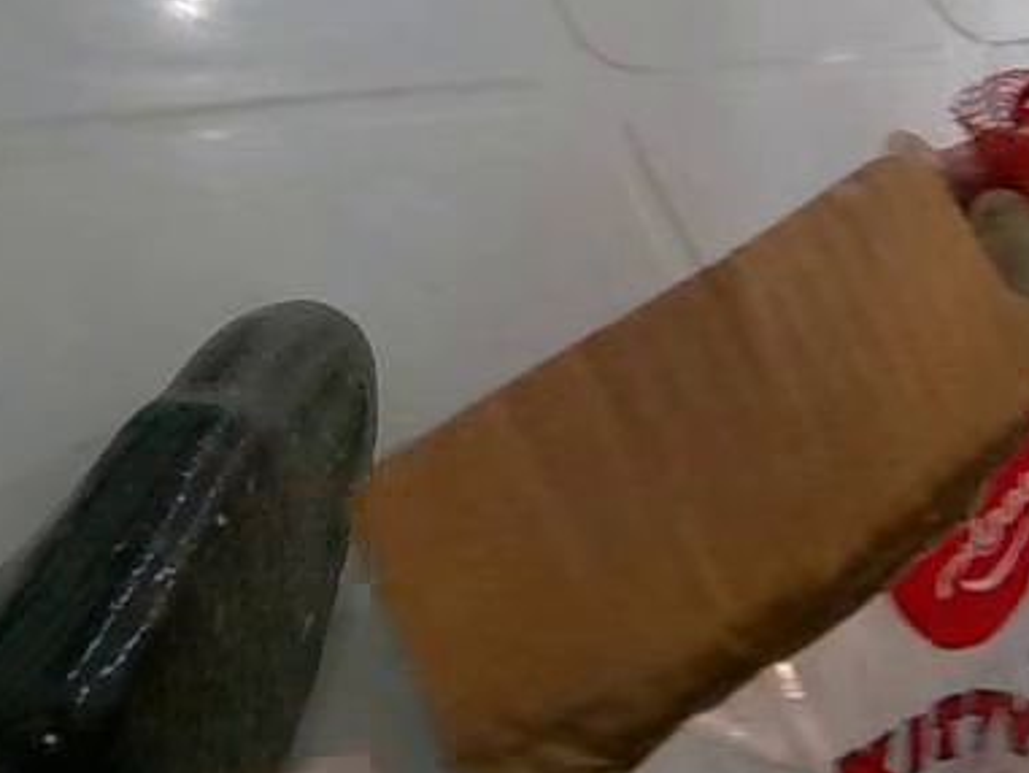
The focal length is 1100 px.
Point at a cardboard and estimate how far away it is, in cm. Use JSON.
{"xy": [687, 495], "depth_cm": 10.7}
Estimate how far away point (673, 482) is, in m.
0.107
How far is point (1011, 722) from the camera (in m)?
0.129
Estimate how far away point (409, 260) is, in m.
0.128
